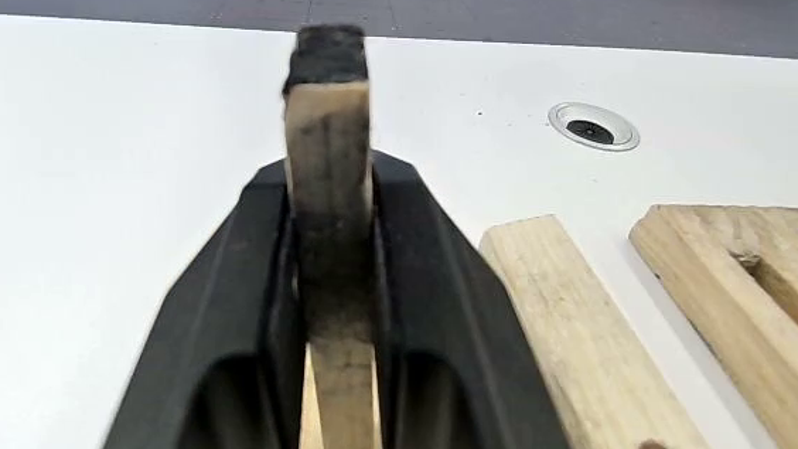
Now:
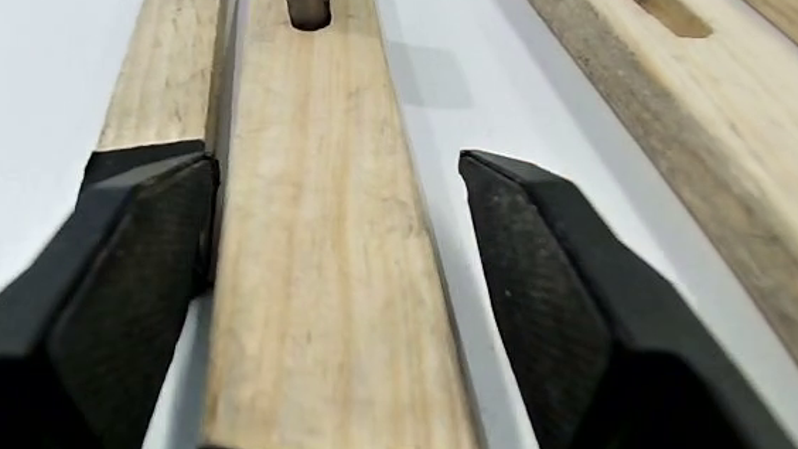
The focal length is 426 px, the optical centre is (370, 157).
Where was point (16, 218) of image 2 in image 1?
out of view
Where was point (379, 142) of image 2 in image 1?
out of view
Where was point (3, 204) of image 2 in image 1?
out of view
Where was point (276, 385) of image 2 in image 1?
out of view
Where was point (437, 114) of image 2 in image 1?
out of view
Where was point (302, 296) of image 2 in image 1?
out of view
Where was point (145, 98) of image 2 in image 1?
out of view
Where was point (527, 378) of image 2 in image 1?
on the gripper
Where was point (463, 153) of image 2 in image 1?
out of view
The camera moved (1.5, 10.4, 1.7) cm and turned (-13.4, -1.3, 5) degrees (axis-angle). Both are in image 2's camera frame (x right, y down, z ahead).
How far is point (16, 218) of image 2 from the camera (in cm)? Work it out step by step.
Match in image 1: out of view, so can't triangulate
Estimated depth ≈ 10.4 cm
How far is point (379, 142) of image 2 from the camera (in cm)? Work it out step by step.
Match in image 1: out of view, so can't triangulate
Estimated depth ≈ 9.8 cm
